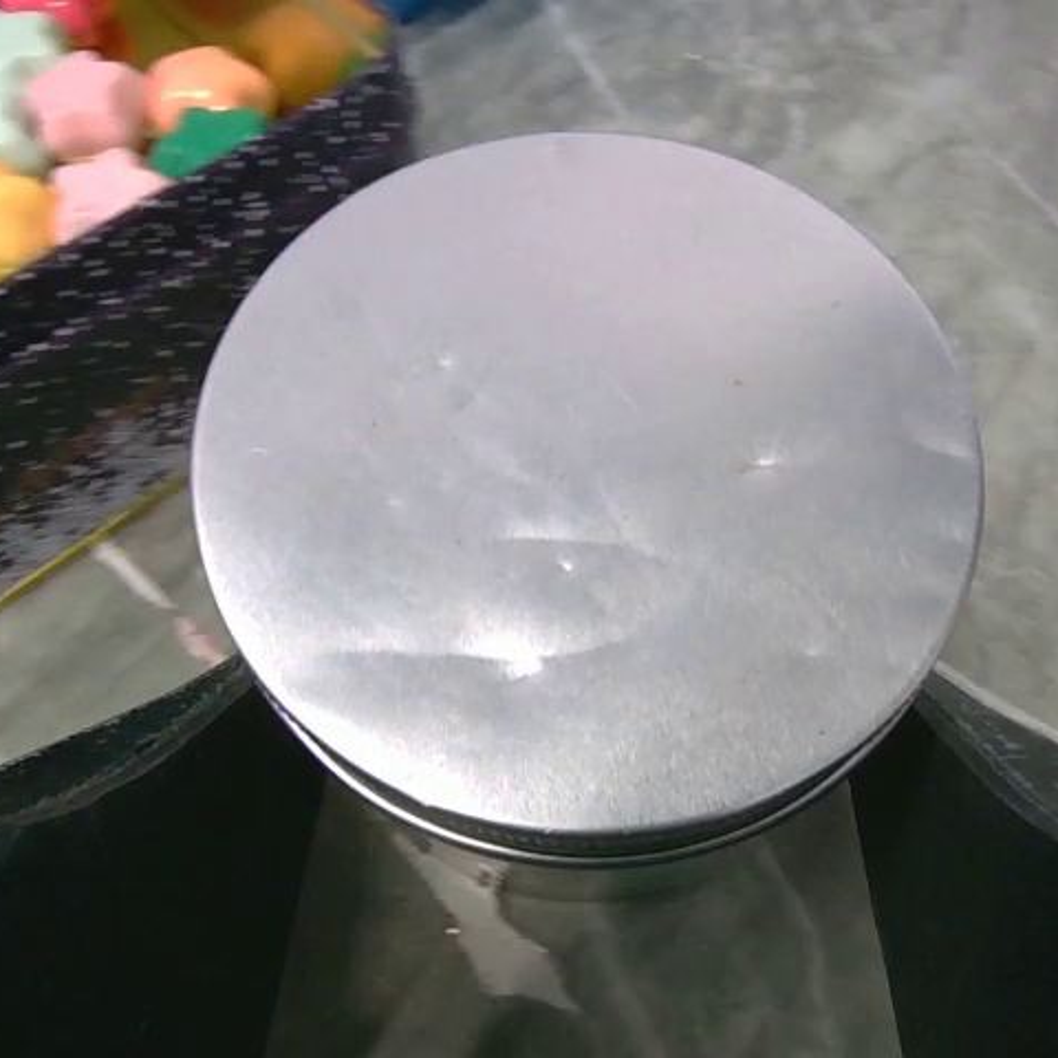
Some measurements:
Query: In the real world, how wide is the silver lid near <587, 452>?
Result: around 78 mm
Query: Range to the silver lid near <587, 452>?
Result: around 96 mm
